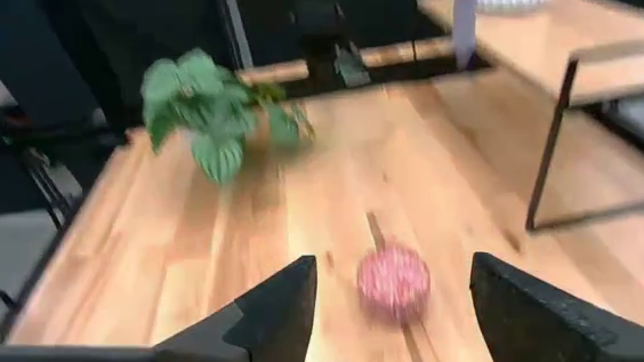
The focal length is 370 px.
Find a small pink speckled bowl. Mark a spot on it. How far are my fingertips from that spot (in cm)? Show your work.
Where the fingertips would meet: pixel (394, 267), depth ≈ 10.9 cm
Small pink speckled bowl: pixel (393, 276), depth ≈ 30.9 cm
Ahead = object depth - fingertip depth = 30.9 - 10.9 = 20.0 cm
Right of the fingertips ≈ 1.9 cm
Down from the fingertips ≈ 4.2 cm
Straight-line distance = sqrt(ahead^2 + right^2 + down^2) = sqrt(20.0^2 + 1.9^2 + 4.2^2) = 20.5 cm
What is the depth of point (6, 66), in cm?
128.0
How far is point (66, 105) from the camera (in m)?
1.390
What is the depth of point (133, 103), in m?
0.651
